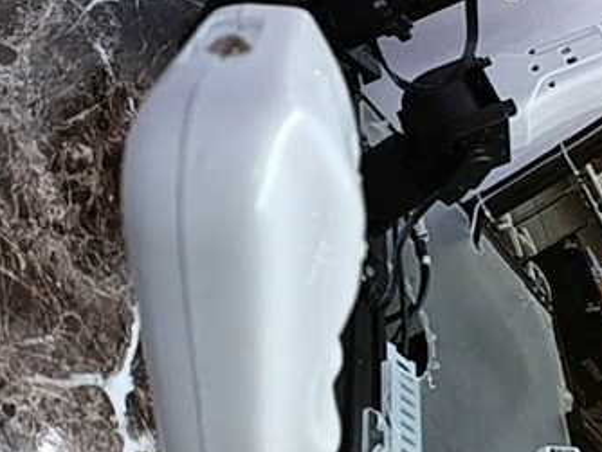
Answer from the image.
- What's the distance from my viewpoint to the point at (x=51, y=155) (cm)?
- 28.2 centimeters
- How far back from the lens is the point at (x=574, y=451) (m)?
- 0.656 meters
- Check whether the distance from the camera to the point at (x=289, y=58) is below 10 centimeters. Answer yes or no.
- yes
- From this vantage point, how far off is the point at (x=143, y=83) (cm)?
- 37.3 centimeters
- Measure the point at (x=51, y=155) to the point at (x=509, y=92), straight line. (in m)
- 0.316 meters
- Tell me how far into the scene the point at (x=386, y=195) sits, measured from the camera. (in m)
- 0.485 meters
